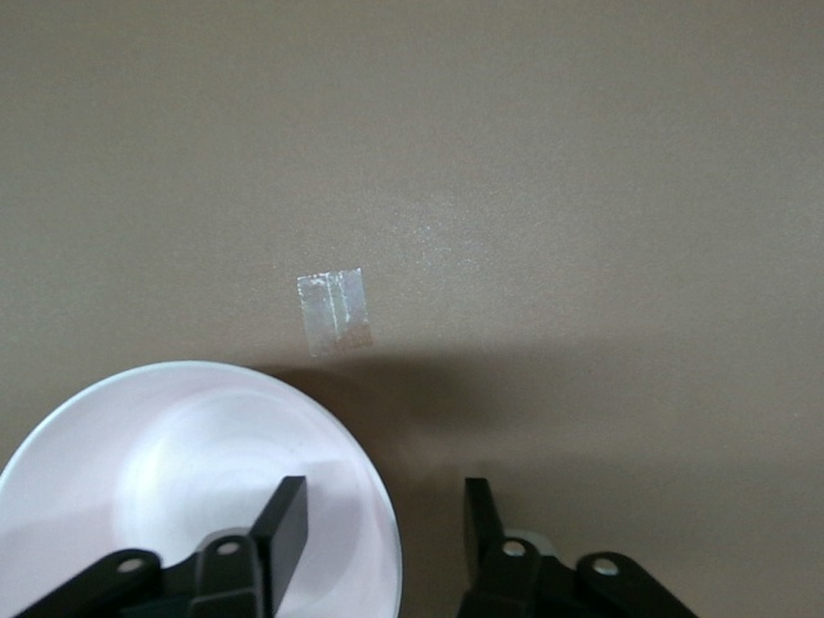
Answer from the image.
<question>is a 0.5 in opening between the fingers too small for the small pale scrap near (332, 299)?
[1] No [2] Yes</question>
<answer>[2] Yes</answer>
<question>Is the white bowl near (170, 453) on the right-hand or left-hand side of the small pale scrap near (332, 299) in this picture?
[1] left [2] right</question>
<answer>[1] left</answer>
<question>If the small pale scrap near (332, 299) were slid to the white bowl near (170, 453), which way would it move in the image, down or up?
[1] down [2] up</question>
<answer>[1] down</answer>
